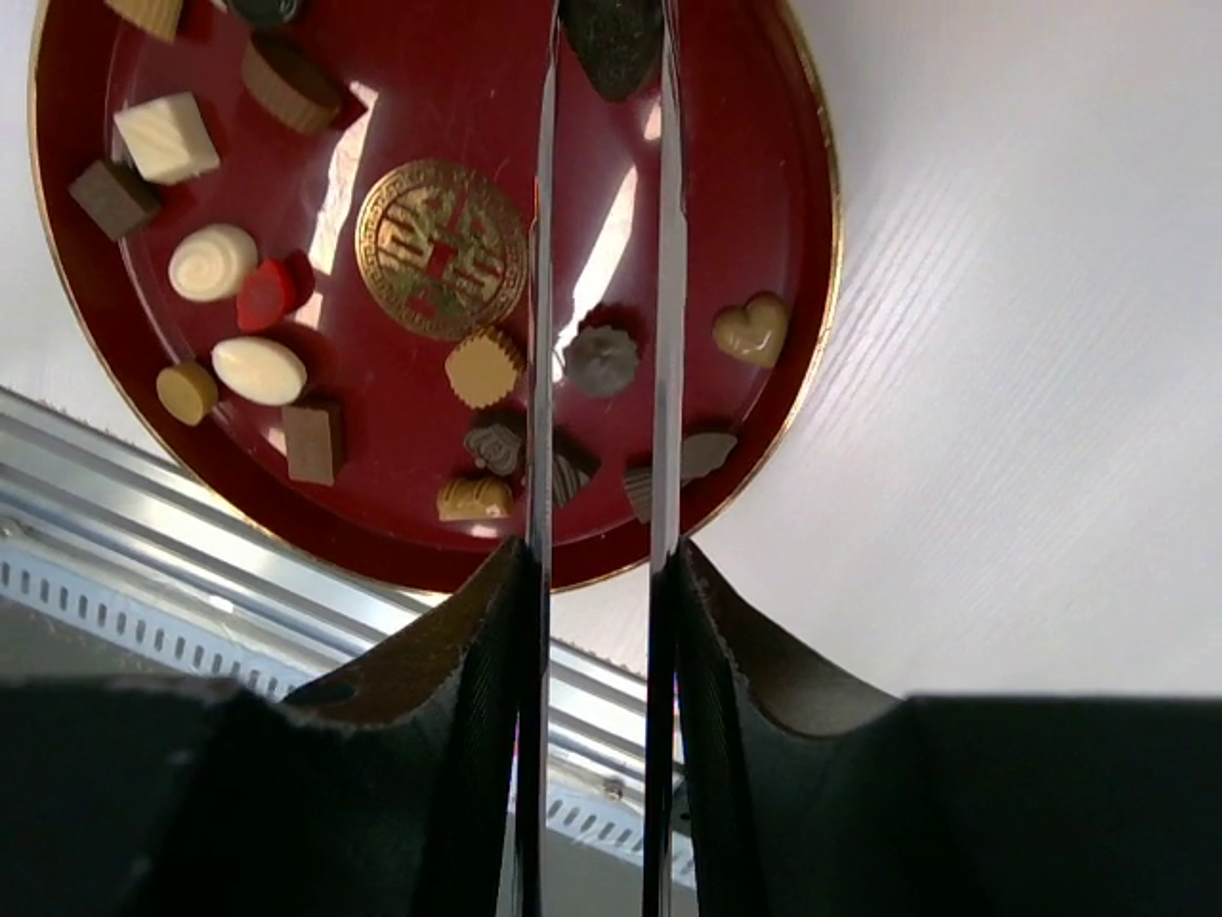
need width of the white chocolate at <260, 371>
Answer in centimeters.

Somewhere near 3.8 cm.

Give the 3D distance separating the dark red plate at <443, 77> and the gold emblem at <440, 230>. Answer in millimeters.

Roughly 54 mm.

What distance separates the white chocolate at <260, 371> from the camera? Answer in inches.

Roughly 12.2 in from the viewpoint.

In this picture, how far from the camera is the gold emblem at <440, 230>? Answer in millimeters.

Somewhere near 291 mm.

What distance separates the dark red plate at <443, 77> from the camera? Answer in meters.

I'd estimate 0.267 m.

